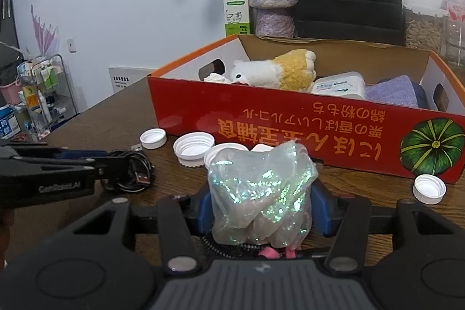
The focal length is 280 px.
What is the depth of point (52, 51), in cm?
141.1
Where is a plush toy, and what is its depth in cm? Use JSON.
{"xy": [278, 73], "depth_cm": 35.2}
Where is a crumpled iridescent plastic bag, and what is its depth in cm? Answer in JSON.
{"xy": [260, 192], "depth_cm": 11.8}
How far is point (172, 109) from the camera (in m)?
0.282
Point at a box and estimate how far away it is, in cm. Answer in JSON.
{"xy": [301, 133], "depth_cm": 23.8}
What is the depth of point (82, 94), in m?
1.453
